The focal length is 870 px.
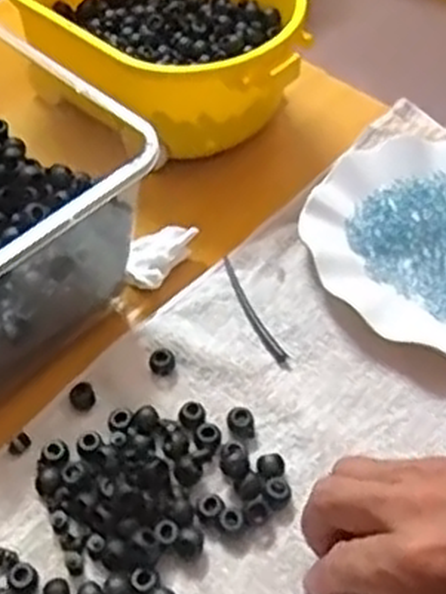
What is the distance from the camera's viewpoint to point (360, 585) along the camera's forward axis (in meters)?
0.415

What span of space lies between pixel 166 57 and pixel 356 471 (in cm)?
35.8

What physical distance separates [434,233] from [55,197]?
10.07 inches

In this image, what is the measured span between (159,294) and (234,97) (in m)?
0.142

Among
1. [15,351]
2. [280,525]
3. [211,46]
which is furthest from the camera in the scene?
[211,46]

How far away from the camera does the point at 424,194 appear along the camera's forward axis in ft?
2.013

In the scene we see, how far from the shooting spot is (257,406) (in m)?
0.523

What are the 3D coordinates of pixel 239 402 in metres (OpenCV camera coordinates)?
(0.009, 0.060, 0.526)

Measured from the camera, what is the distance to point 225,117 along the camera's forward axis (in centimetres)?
59.7

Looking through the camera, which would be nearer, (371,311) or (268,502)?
(268,502)

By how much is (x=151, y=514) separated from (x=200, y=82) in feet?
0.902

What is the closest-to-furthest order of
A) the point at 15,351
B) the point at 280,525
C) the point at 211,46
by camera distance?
the point at 280,525 → the point at 15,351 → the point at 211,46

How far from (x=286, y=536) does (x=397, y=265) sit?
19.6cm

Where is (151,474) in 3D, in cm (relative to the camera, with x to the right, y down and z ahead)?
(-3.8, 9.3, 48.0)

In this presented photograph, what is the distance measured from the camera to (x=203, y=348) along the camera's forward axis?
1.778ft

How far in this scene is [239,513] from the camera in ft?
1.577

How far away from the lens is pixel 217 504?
477mm

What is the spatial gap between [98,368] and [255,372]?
9.5 centimetres

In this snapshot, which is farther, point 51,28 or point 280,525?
point 51,28

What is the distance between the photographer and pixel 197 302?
22.21 inches

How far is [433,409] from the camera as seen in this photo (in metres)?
0.521

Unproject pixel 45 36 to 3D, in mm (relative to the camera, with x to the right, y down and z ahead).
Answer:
(-127, -186, 602)
